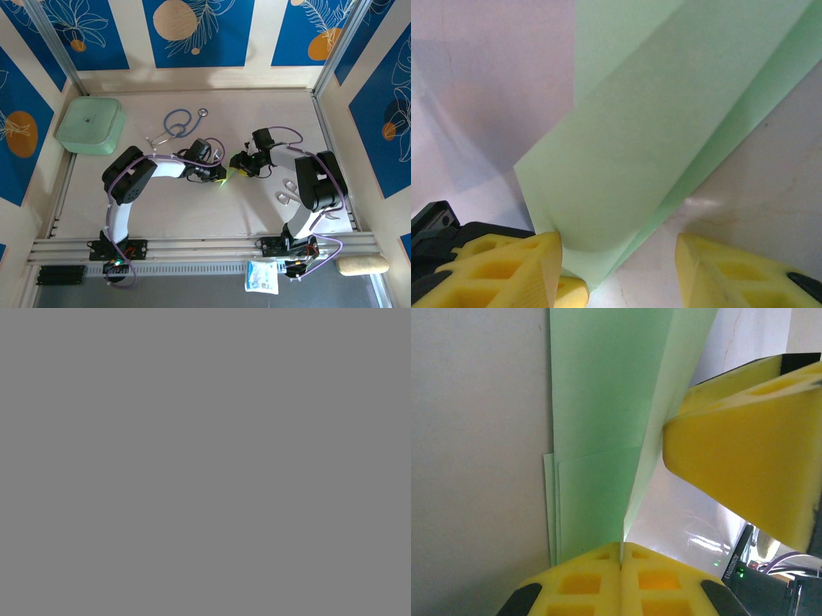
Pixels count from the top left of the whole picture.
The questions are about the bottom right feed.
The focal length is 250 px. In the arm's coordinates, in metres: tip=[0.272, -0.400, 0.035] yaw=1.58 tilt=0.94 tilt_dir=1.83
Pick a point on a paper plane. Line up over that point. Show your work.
Paper plane: at (604, 404)
Going straight down, the gripper lands at: (590, 541)
Offset right in the picture ~ 0.009 m
Offset up in the picture ~ 0.054 m
Picture right, in the arm's axes = (cos(yaw), sin(yaw)) = (cos(1.58), sin(1.58)) = (-0.009, 1.000)
Picture up, in the arm's axes = (-sin(yaw), cos(yaw)) = (-1.000, -0.009)
Move = offset right * picture right + offset up * picture up = 0.009 * (-0.009, 1.000) + 0.054 * (-1.000, -0.009) = (-0.054, 0.009) m
Goal = tip + move = (0.272, -0.400) + (-0.054, 0.009) = (0.218, -0.391) m
Length of the move = sqrt((-0.054)**2 + 0.009**2) = 0.055 m
Lined up before the move (within 0.02 m)? 0.055 >= 0.02, so no
